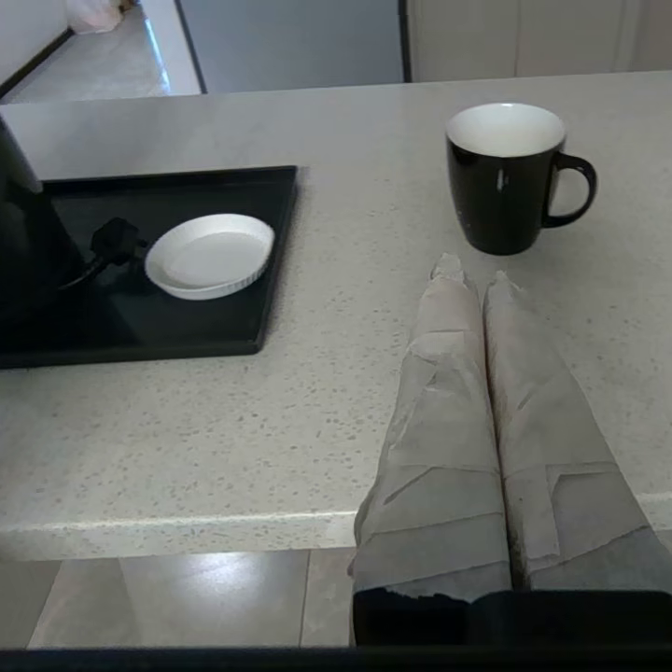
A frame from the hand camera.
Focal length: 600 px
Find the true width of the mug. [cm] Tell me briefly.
A grasp on the mug requires a jaw opening of about 9.4 cm.
